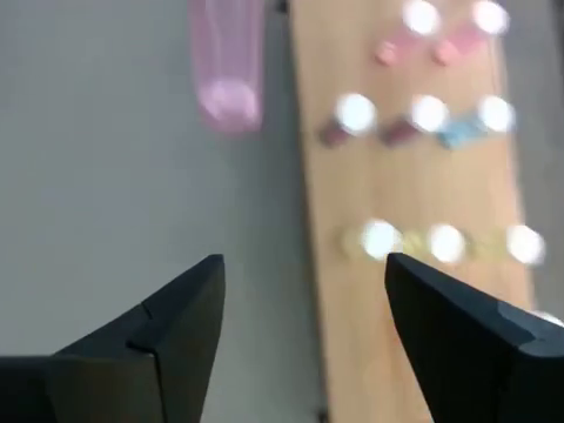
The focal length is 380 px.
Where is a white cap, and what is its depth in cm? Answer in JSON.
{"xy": [355, 107], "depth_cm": 26.8}
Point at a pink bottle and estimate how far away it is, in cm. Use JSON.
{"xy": [485, 27], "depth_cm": 29.3}
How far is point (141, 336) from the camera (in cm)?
6.3
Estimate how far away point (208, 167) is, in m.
0.353
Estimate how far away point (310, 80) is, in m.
0.331
